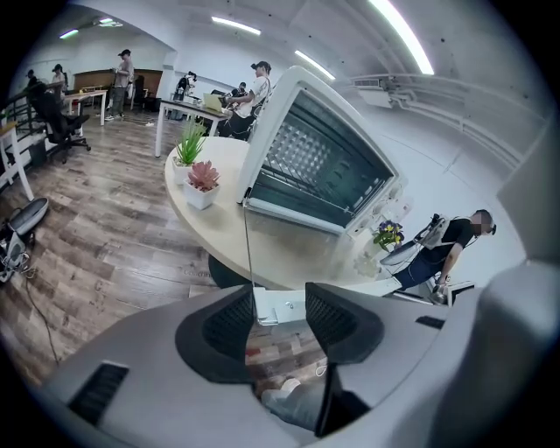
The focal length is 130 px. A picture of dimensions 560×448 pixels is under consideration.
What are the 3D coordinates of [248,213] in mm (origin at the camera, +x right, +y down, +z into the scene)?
(-63, -16, 284)

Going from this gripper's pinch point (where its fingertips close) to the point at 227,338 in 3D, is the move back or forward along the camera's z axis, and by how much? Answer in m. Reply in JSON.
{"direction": "back", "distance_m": 0.053}

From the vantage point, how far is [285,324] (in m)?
0.089

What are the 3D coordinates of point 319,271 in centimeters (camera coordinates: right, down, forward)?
(8.6, 10.5, 25.3)

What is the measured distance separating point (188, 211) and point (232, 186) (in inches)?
5.80

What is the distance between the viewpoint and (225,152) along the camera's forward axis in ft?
1.601

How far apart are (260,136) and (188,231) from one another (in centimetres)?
19.5

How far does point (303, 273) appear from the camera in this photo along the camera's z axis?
231 millimetres

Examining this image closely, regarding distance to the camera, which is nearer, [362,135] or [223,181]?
[362,135]

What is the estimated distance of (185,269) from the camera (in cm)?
73.1

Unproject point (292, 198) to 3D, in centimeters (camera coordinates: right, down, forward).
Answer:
(3.3, -5.1, 29.4)

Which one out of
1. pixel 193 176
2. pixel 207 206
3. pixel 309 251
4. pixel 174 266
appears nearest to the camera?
pixel 193 176

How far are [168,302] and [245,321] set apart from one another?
2.863 ft

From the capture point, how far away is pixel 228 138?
2.226 ft

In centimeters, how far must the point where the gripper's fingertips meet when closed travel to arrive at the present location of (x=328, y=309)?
4.8

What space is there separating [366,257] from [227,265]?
0.443m

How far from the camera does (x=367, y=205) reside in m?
0.337

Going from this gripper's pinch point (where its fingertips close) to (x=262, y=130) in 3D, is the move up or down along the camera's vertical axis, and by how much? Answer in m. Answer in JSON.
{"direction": "up", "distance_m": 0.189}

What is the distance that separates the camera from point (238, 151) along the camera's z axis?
56.8 centimetres

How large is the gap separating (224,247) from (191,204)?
111 millimetres

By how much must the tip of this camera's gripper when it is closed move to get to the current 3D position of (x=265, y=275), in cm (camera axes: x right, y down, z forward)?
(-2.7, 3.1, 8.5)

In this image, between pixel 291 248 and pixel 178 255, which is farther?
pixel 178 255

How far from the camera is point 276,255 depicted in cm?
23.5

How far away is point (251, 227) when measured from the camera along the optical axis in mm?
257

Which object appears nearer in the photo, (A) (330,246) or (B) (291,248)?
(B) (291,248)

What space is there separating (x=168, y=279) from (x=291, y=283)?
86.2 cm

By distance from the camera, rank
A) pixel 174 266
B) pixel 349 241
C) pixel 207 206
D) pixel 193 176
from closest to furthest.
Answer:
pixel 193 176, pixel 207 206, pixel 349 241, pixel 174 266
